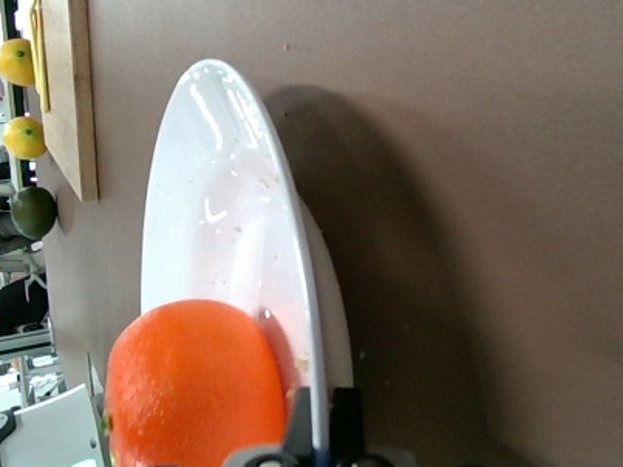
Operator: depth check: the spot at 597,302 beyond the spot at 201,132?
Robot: no
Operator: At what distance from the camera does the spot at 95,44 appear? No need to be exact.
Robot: 56 cm
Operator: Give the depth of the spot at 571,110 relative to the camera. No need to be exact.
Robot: 12 cm
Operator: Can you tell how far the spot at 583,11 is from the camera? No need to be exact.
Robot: 11 cm
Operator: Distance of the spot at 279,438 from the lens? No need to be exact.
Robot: 21 cm
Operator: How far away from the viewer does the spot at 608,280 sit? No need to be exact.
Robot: 12 cm
